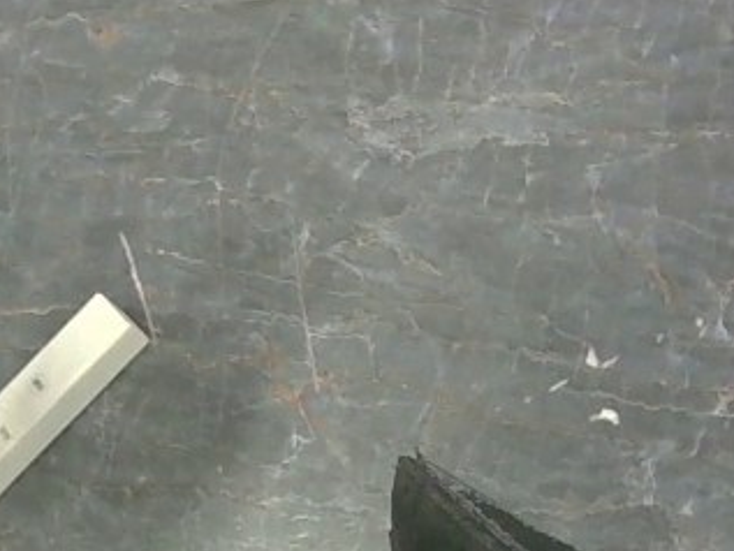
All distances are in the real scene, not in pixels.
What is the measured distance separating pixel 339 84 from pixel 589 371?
19.3 cm

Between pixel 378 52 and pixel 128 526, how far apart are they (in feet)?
0.88

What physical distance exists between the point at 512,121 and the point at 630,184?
0.202 ft

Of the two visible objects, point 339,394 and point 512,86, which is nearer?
point 339,394

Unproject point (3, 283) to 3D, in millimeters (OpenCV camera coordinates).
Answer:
(-199, 3, 528)

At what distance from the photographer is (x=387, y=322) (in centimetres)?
46.7

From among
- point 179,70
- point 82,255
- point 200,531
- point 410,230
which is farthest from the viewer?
point 179,70

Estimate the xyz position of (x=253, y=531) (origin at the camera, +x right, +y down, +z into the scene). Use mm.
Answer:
(-51, 114, 440)

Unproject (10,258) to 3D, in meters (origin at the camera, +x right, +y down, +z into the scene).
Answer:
(-0.197, -0.011, 0.533)

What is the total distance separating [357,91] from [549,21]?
0.09 metres

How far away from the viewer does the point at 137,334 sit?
1.565ft

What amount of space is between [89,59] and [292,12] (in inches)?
4.85

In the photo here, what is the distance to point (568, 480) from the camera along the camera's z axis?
0.42m

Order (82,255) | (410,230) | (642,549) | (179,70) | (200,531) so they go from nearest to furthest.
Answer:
1. (642,549)
2. (200,531)
3. (410,230)
4. (82,255)
5. (179,70)

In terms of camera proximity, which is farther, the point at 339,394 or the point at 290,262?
the point at 290,262

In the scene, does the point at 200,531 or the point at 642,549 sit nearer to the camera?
the point at 642,549

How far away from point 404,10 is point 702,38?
138mm

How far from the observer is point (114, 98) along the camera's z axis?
1.836 ft

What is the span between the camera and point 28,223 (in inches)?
21.26

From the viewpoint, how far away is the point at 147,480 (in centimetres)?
46.2

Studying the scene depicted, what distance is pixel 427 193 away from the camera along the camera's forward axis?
0.49 meters

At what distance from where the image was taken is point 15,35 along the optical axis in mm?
600

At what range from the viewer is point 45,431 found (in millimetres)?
473
